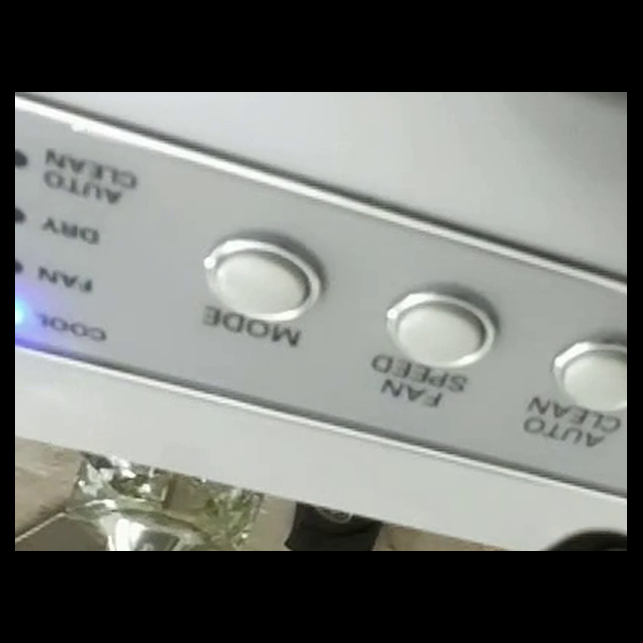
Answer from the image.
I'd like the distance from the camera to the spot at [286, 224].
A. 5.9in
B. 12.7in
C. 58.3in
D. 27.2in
A
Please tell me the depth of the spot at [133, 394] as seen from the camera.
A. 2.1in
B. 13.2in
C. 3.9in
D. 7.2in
D
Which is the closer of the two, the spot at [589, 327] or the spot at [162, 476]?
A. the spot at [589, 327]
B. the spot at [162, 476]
A
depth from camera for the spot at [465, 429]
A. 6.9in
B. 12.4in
A
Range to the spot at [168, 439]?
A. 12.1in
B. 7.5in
B
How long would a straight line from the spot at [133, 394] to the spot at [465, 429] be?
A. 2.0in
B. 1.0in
A
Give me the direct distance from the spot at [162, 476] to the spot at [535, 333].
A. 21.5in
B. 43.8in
A
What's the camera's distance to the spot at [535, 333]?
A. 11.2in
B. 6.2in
B
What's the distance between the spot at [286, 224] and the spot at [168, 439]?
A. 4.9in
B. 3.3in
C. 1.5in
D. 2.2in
D
